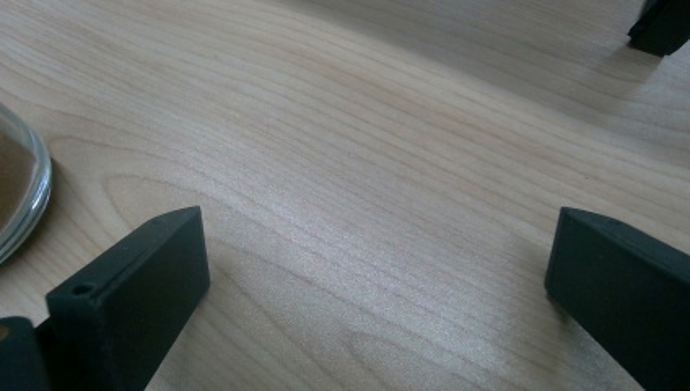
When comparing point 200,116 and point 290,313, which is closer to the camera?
point 290,313

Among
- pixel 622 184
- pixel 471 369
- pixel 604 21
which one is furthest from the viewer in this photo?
pixel 604 21

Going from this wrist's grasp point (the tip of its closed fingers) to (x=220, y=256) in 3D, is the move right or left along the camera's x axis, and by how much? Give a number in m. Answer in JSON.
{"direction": "left", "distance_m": 0.039}

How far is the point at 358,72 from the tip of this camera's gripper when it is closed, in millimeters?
46

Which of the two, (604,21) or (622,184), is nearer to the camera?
(622,184)

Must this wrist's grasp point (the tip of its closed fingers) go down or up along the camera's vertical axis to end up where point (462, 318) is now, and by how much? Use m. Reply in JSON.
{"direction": "down", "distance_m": 0.021}

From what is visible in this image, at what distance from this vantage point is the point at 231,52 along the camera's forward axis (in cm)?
11.9

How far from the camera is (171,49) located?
119 millimetres

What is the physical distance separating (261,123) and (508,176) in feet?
0.234

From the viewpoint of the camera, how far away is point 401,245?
0.086 m

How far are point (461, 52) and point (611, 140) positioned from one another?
52 mm

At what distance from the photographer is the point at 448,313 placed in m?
0.079

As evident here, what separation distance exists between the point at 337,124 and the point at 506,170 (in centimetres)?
4.9

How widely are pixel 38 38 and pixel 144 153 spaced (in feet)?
0.229

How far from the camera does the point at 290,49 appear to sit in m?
0.119

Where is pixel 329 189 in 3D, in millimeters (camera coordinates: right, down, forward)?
(-4, -1, 94)

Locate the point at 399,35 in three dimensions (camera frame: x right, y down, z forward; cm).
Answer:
(1.9, -5.6, 12.3)

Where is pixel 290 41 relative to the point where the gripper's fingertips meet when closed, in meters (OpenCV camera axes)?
(-0.027, -0.059, 0.009)

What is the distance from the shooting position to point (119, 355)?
50 millimetres

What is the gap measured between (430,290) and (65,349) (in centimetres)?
6.6

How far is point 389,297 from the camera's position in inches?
3.17

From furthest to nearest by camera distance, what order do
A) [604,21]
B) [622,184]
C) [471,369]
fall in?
1. [604,21]
2. [622,184]
3. [471,369]

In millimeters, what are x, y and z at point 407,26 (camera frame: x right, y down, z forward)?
(22, -60, 125)

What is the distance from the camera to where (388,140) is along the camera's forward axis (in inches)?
3.98

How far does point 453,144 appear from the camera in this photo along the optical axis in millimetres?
101

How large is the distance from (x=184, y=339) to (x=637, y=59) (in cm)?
15.8

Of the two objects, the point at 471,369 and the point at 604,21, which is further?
the point at 604,21
